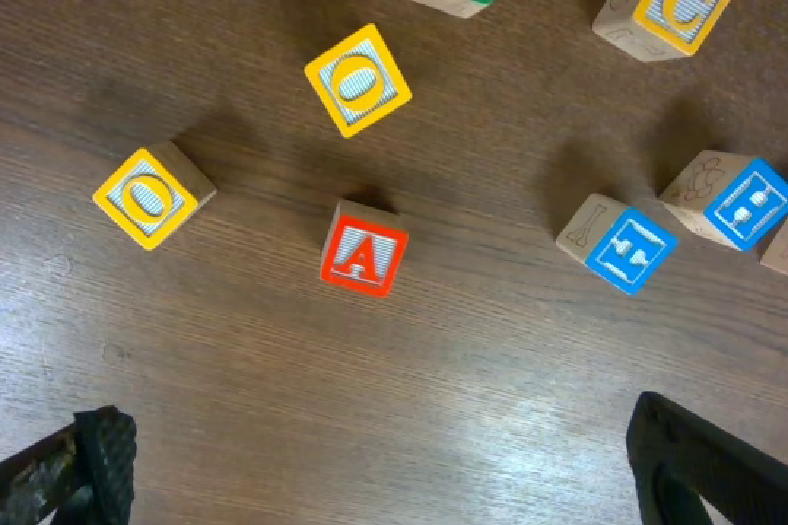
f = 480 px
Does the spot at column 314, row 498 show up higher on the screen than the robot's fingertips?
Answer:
No.
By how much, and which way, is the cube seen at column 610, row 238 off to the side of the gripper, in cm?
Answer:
Looks like 10.3 cm to the right.
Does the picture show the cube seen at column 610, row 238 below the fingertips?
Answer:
No.
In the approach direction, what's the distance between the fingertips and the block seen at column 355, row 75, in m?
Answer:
Close to 0.115 m.
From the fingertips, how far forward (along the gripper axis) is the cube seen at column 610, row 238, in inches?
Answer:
Roughly 4.4 in.
